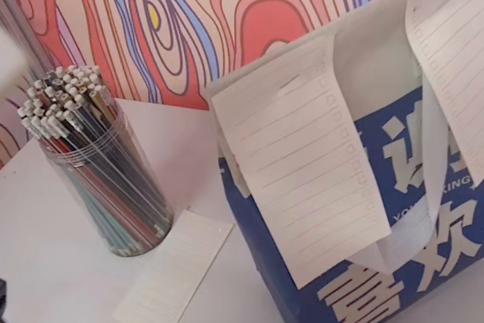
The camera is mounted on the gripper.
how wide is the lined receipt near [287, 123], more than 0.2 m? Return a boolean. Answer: False
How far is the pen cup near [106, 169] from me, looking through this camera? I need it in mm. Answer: 445
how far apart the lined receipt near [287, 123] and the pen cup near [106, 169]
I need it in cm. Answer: 24.9
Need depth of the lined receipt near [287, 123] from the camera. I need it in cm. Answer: 25.8
